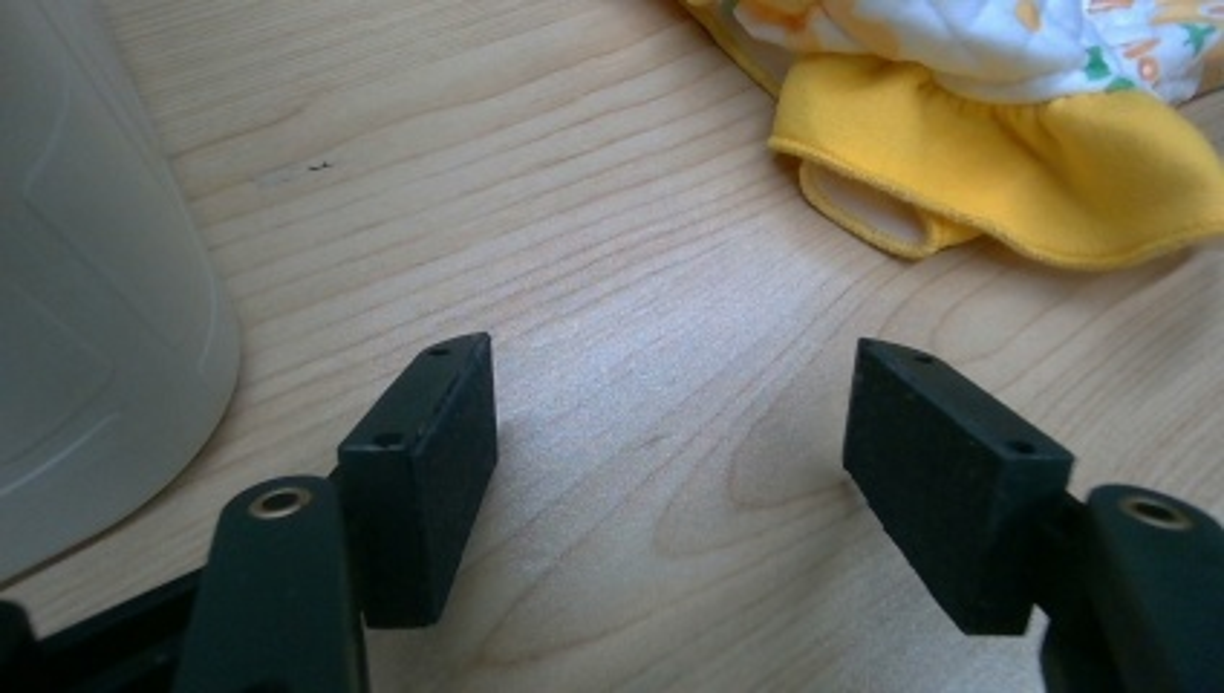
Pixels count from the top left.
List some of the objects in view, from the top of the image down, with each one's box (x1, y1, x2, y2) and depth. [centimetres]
1. white plastic container: [0, 0, 240, 580]; 8.0 cm
2. yellow floral cloth: [687, 0, 1224, 269]; 12.3 cm

